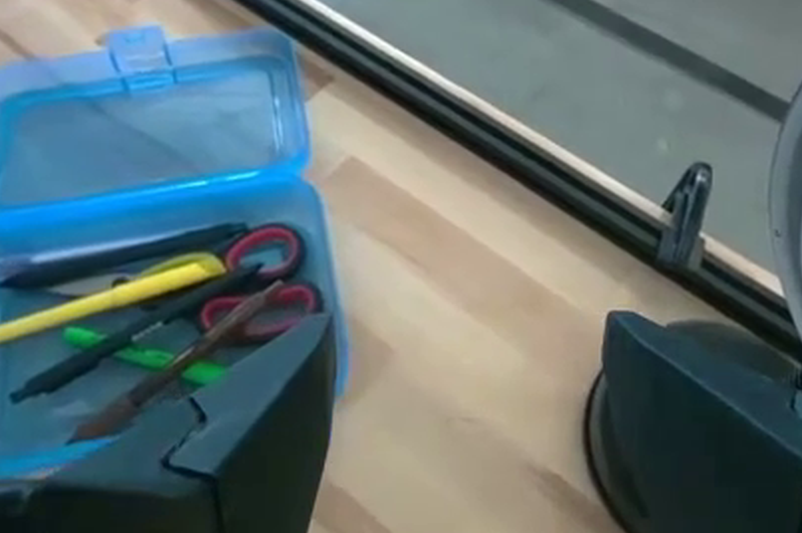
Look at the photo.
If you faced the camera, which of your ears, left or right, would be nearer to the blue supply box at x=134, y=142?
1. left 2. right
2
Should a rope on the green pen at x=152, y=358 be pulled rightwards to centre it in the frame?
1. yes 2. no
1
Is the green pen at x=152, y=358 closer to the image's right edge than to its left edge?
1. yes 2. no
2
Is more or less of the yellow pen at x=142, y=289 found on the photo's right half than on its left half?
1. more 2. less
2
